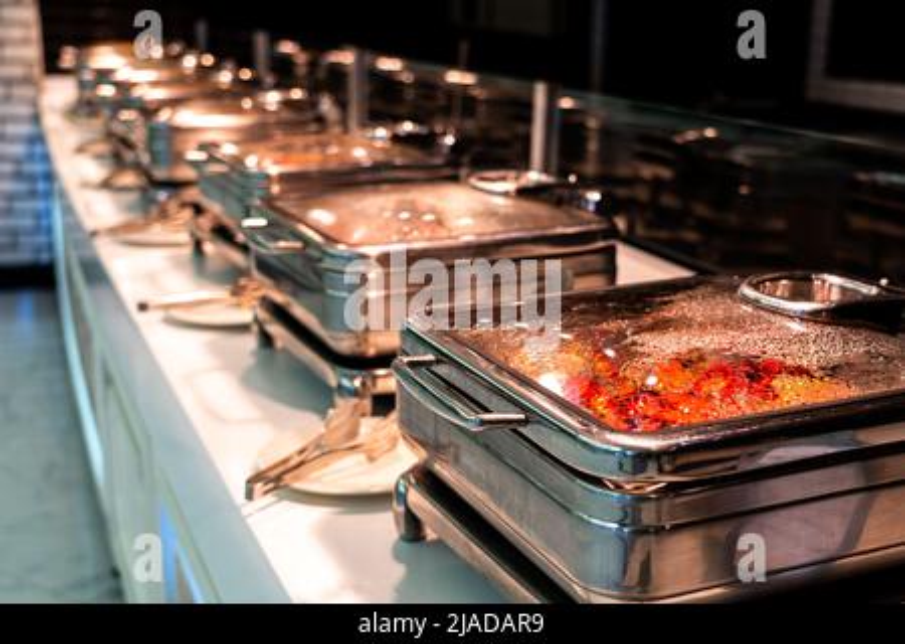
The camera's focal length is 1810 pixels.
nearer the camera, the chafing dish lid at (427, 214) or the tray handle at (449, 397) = tray handle
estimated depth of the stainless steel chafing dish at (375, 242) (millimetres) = 2212
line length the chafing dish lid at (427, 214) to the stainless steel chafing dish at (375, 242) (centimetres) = 15.7
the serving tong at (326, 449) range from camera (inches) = 82.3
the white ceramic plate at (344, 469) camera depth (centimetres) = 210.2
